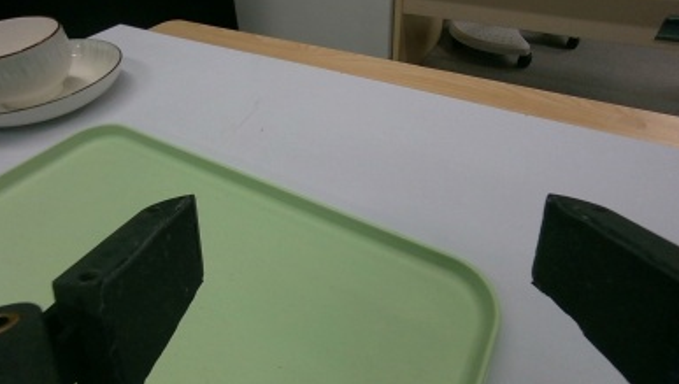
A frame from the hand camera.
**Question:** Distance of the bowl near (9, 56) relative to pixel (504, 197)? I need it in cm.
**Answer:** 43.8

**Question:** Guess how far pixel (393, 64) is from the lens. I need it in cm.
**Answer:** 48.4

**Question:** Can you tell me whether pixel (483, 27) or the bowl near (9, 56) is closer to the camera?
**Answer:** bowl near (9, 56)

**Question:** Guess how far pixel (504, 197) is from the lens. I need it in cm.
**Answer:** 28.0

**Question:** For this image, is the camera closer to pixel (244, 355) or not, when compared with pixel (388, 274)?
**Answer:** yes

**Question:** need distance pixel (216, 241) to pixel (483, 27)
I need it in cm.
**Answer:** 183.3

